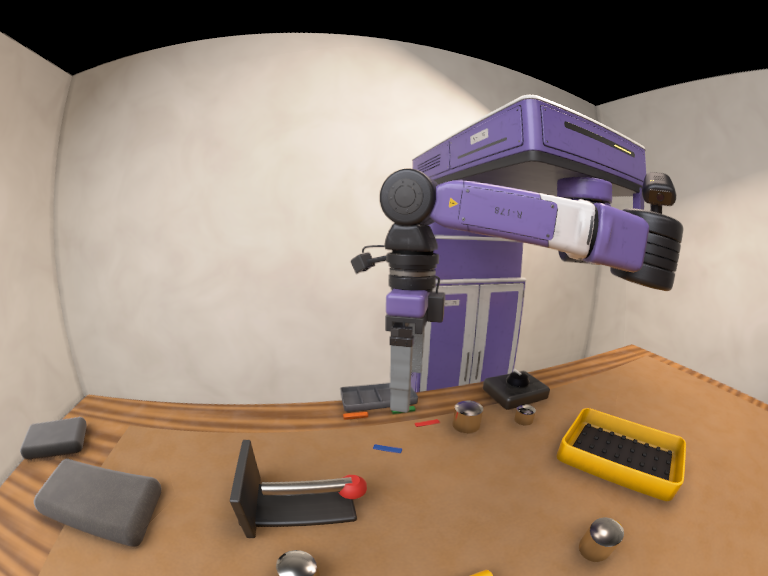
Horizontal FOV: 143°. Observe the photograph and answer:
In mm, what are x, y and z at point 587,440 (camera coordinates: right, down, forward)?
(373, 280, 431)

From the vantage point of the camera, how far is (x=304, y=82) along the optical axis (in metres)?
1.521

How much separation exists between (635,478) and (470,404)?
1.110 ft

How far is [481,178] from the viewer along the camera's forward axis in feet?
2.565

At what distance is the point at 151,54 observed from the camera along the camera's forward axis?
119.4 centimetres

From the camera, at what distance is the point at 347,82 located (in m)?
1.580

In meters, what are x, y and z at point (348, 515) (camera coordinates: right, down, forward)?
(-0.046, 0.297, 0.324)

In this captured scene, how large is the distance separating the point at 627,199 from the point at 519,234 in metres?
2.566

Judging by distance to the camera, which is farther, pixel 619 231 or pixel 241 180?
pixel 241 180

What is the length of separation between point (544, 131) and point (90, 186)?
2.392 metres

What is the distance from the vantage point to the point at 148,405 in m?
0.517

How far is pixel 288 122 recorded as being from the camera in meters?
1.555

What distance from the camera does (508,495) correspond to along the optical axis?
1.156ft

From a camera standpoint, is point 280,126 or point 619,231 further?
point 280,126

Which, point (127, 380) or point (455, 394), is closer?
point (455, 394)

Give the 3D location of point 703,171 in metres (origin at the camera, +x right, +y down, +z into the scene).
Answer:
(2.213, -0.807, 1.186)

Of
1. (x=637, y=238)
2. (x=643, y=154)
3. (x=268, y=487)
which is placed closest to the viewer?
(x=637, y=238)

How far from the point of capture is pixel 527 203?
313 millimetres

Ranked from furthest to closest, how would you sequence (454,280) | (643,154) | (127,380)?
(127,380) > (454,280) > (643,154)

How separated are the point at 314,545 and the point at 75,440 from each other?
0.482 m

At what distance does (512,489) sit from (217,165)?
1.911 m

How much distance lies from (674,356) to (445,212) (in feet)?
8.140

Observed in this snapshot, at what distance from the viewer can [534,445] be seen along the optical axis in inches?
18.03
